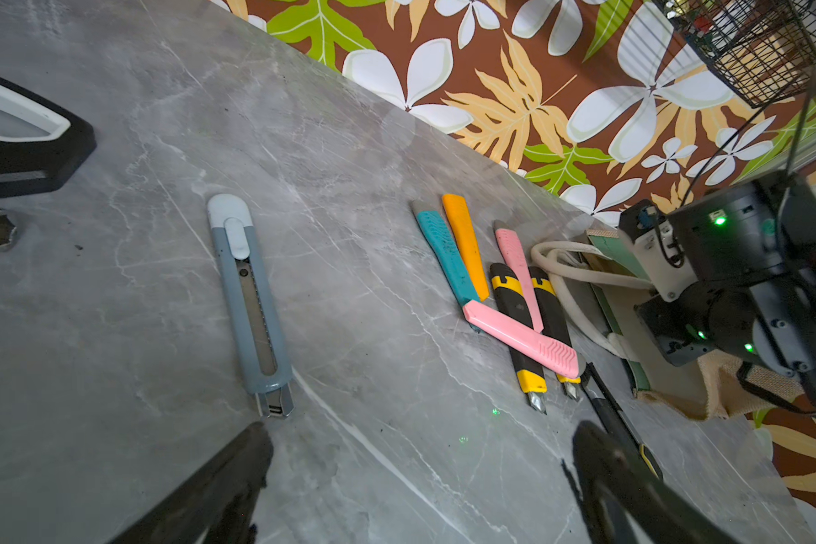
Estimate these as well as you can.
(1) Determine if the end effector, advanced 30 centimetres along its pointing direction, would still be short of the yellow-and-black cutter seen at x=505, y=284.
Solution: No.
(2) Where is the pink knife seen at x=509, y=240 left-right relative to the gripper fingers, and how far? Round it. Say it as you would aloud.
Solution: Right twelve centimetres.
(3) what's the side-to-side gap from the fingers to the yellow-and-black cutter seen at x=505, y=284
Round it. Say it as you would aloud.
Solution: Right ten centimetres.
